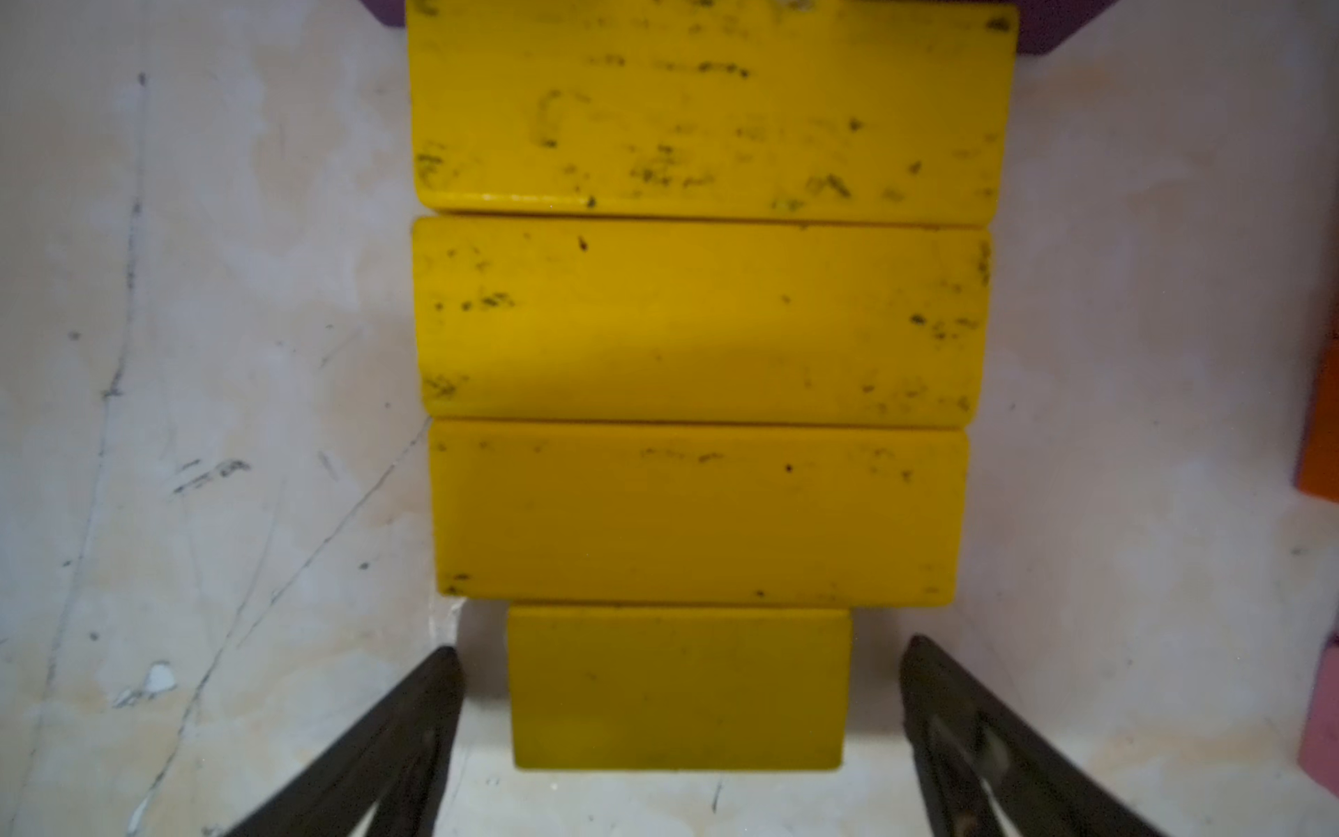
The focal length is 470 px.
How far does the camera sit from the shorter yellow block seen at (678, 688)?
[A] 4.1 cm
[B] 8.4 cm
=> B
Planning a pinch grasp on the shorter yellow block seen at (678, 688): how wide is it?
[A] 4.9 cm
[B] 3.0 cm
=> B
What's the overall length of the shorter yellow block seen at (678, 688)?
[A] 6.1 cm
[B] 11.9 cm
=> A
